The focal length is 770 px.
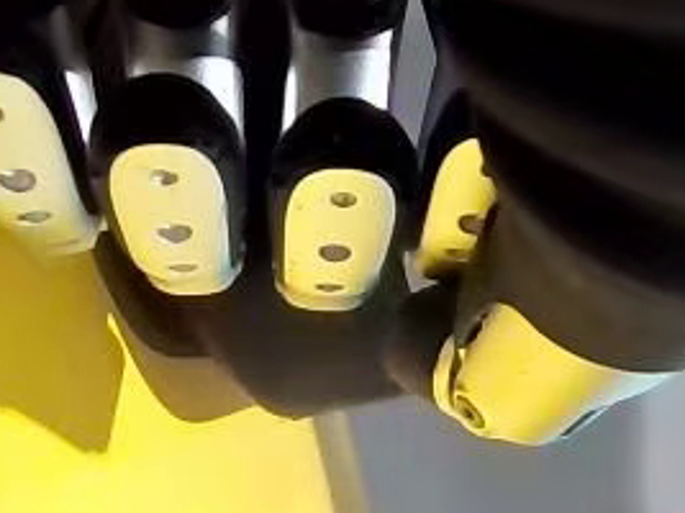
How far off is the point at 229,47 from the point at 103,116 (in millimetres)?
16

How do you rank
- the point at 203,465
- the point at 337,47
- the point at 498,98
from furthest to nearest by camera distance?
the point at 203,465 > the point at 337,47 > the point at 498,98

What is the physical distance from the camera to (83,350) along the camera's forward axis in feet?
0.384

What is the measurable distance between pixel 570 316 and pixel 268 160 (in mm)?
45

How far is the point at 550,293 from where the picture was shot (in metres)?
0.078

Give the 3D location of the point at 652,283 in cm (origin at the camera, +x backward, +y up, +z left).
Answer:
(-6.6, -0.2, -2.7)

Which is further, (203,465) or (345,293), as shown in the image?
(203,465)

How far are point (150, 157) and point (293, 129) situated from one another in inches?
0.82

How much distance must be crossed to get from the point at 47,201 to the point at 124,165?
14 mm

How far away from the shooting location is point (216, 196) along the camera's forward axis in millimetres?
86

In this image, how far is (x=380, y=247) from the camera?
9.6 centimetres

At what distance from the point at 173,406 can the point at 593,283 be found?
0.267 feet

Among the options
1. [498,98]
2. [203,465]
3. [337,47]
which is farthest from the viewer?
[203,465]

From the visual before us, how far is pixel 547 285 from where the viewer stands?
0.250 feet

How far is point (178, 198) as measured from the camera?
85 millimetres

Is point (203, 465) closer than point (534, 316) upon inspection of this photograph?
No

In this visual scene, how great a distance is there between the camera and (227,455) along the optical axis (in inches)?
5.63

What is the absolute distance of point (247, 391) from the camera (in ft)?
0.445

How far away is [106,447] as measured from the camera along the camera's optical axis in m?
0.113

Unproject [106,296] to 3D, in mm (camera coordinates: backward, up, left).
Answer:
(-122, -7, 37)

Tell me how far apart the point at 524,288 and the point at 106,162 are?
1.79 inches

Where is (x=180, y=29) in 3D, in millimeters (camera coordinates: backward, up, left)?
(-83, 23, 17)
